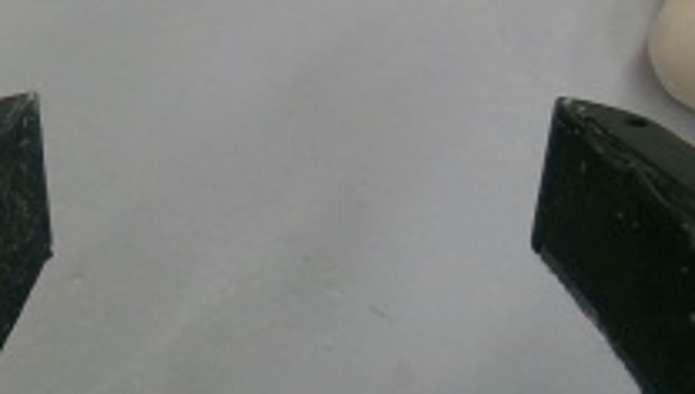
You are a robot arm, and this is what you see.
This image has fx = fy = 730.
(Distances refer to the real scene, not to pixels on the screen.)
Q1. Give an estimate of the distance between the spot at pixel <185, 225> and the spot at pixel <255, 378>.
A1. 4 centimeters

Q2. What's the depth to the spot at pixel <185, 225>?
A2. 18 centimeters

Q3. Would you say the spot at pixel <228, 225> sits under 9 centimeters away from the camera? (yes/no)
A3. no

